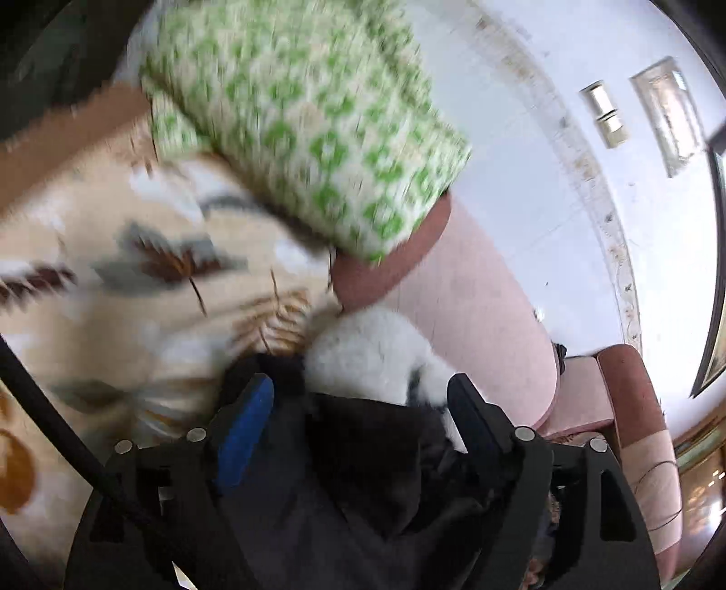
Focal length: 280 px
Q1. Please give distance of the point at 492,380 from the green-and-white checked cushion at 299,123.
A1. 57.4 centimetres.

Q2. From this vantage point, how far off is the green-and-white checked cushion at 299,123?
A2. 24.9 centimetres.

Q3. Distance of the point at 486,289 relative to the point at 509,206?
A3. 26.5 centimetres.

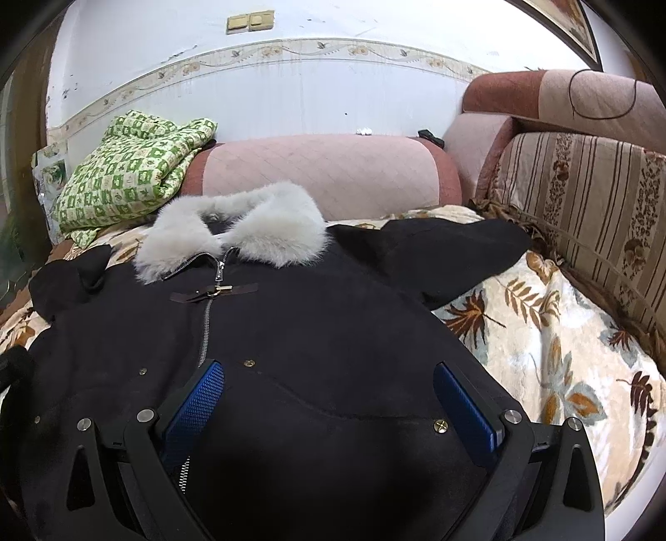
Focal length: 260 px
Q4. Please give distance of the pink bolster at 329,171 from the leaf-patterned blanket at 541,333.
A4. 54.8 centimetres.

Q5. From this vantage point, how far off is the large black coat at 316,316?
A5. 26.1 centimetres.

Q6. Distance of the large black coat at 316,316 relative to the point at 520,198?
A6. 60.6 centimetres.

